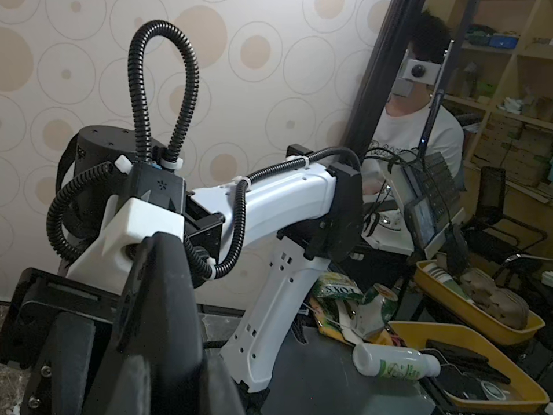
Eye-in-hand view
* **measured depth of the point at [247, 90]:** 751 millimetres
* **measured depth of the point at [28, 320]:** 192 millimetres
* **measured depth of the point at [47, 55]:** 589 millimetres
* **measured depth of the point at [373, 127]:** 849 millimetres
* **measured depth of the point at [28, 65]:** 583 millimetres
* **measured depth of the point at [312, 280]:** 545 millimetres
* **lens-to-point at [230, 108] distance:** 753 millimetres
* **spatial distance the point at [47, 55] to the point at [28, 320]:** 568 millimetres
